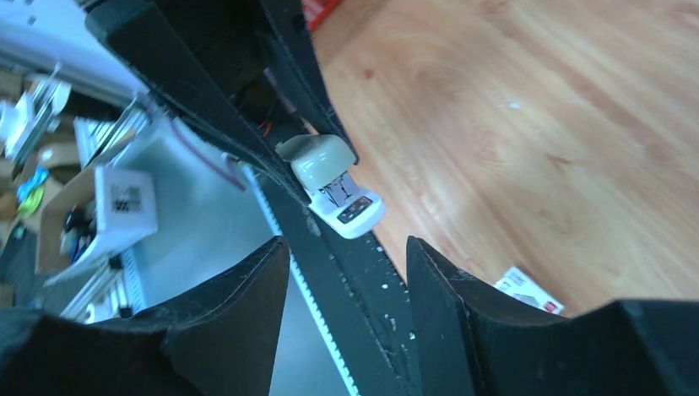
the surface at 218,114 observed depth - 0.15 metres
the stapler distance from lens - 0.18 metres
